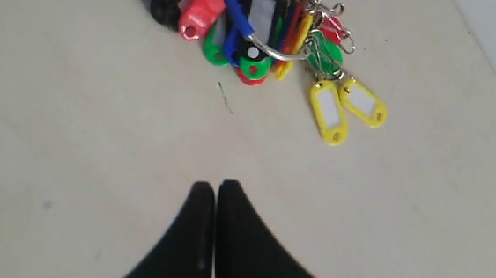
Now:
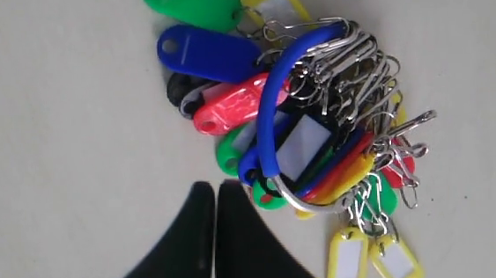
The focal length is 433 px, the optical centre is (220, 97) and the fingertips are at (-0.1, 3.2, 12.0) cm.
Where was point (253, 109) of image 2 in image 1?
[218, 6]
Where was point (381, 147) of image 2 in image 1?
[312, 7]
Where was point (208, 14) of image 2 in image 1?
out of view
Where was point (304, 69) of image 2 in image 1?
out of view
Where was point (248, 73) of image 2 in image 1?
out of view
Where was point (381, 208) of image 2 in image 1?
[332, 56]
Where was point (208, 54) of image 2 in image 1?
out of view
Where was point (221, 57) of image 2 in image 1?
out of view
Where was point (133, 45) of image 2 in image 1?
out of view
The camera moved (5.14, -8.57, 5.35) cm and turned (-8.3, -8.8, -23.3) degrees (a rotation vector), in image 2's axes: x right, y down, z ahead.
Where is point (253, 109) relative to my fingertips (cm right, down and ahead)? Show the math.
Same point in image 1: (218, 6)
Lens distortion: small
Without the rotation = (218, 6) rotated by (8.3, 8.8, 23.3) degrees = (336, -42)
Shift in y = -42 − 109 = -151 px
Pixels from centre = -42 − 97 = -139 px
Depth = (focal length × move down − pixels from centre × move ahead) ÷ shift = (433 × (-8.57) − (-139) × 5.35) ÷ (-151) = (-3710.81 − (-743.65)) ÷ (-151) = -2967.16 ÷ (-151) = 19.7 cm
Right of the camera = (x − centre x) × depth ÷ focal length = (253 − 220) × 19.7 ÷ 433 = 1.5 cm
Down from the camera = (y − centre y) × depth ÷ focal length = (109 − 97) × 19.7 ÷ 433 = 0.5 cm
Offset = (right, down, depth) − fingertips = (1.5, 0.5, 19.7) − (-0.1, 3.2, 12.0) = (1.6, -2.7, 7.7) cm
If I closed now, would that point be between the fingertips? no
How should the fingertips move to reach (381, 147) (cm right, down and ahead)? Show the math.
Same point in image 1: (312, 7)
Lens distortion: small
Without the rotation = (312, 7) rotated by (8.3, 8.8, 23.3) degrees = (432, -3)
Shift in y = -3 − 147 = -150 px
Pixels from centre = -3 − 97 = -100 px
Depth = (focal length × move down − pixels from centre × move ahead) ÷ shift = (433 × (-8.57) − (-100) × 5.35) ÷ (-150) = (-3710.81 − (-535)) ÷ (-150) = -3175.81 ÷ (-150) = 21.2 cm
Right of the camera = (x − centre x) × depth ÷ focal length = (381 − 220) × 21.2 ÷ 433 = 7.9 cm
Down from the camera = (y − centre y) × depth ÷ focal length = (147 − 97) × 21.2 ÷ 433 = 2.4 cm
Offset = (right, down, depth) − fingertips = (7.9, 2.4, 21.2) − (-0.1, 3.2, 12.0) = (8.0, -0.8, 9.2) cm
If I closed now, would that point be between the fingertips? no
